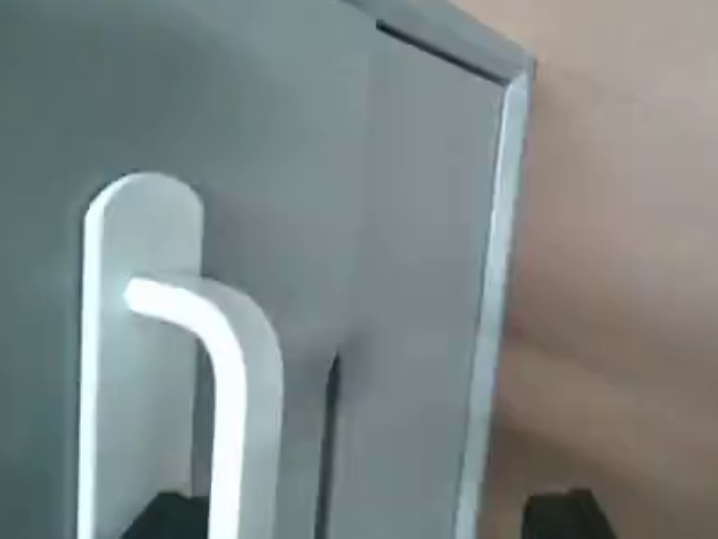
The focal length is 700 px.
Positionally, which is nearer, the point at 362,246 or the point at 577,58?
the point at 362,246

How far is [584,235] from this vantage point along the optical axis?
1.145ft

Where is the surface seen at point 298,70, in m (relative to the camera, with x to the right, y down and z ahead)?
(-0.017, -0.056, 0.198)

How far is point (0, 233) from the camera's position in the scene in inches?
5.12

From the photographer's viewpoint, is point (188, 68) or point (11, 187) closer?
point (11, 187)

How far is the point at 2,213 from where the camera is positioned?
0.130 meters

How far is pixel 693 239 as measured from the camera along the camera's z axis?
322 millimetres

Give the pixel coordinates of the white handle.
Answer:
[247,389]

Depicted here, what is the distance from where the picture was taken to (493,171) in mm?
350

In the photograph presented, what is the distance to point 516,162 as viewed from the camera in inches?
14.05

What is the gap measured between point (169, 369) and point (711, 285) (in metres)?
0.266

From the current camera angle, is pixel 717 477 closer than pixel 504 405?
Yes

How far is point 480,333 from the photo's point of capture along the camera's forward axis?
0.368 m

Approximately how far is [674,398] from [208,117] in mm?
272

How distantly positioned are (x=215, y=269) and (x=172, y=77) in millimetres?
48

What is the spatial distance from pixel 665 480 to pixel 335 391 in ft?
0.656

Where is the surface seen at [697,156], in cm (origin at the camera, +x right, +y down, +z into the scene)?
(16.2, -5.4, 31.8)

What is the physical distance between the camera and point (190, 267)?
164mm
